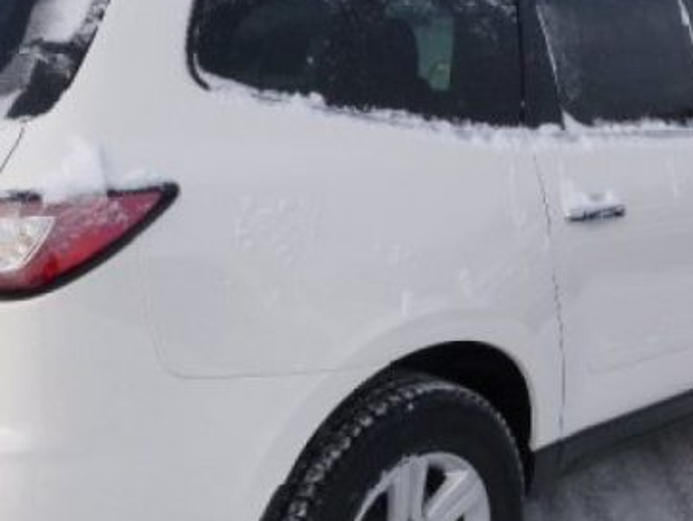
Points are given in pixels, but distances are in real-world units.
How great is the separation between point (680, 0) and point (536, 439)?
1.42 m

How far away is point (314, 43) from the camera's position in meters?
2.45

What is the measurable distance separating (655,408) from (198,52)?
1.73 m

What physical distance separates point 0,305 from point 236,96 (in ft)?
2.02

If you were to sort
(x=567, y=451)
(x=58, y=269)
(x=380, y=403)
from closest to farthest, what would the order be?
(x=58, y=269) < (x=380, y=403) < (x=567, y=451)

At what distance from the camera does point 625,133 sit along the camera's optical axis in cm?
307

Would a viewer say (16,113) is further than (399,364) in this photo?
No

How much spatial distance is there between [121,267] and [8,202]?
224 mm

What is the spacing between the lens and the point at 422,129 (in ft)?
8.41

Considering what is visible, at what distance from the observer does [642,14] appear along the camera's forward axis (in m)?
3.30

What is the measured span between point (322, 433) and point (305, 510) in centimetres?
16

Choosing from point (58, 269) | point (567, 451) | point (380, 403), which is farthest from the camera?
point (567, 451)

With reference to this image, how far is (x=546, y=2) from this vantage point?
2974 millimetres

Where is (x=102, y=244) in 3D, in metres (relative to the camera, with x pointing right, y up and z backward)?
(-0.43, 0.03, -2.03)

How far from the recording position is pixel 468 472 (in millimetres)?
2666

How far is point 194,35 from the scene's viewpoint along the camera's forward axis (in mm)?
2243

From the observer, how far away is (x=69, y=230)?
2000 mm

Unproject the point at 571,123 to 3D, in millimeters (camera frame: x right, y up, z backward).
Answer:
(560, 342, -2923)

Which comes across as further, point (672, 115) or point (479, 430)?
point (672, 115)

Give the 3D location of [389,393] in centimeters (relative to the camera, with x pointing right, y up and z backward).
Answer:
(9, -28, -248)

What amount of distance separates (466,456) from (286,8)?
42.1 inches

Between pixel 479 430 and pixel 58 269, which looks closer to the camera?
pixel 58 269

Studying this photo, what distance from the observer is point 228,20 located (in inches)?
90.9
